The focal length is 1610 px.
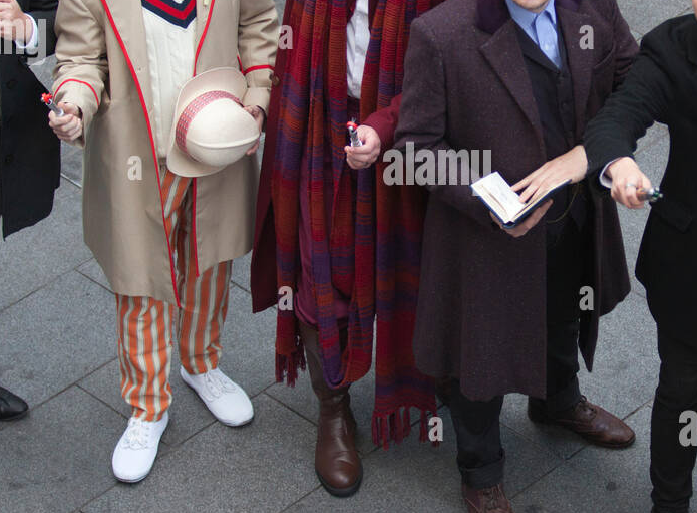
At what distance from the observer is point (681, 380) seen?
4.67 m

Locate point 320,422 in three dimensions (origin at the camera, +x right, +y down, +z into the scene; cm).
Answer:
(-9, 55, 538)

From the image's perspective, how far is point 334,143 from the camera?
4811 millimetres

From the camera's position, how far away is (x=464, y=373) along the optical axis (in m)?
4.74

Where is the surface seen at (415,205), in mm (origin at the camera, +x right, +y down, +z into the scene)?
(201, -153, 4799)

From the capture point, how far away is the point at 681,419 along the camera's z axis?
474cm

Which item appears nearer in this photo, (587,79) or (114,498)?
(587,79)

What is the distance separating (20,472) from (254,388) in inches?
33.5

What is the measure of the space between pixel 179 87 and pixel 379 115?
68cm

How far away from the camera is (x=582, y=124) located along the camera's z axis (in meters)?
4.43

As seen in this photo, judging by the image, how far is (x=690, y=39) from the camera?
168 inches

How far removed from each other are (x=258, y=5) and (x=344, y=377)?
1216mm

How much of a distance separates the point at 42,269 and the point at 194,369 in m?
0.99

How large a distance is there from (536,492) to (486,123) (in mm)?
1456

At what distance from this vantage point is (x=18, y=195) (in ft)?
16.7

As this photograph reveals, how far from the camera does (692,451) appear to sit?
15.8ft

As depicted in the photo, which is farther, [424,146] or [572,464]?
[572,464]

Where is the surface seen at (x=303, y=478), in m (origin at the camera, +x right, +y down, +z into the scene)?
(-0.15, 0.74, 5.38)

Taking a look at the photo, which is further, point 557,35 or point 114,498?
point 114,498

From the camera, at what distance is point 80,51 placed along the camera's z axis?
15.8 feet

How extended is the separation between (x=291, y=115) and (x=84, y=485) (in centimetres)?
149
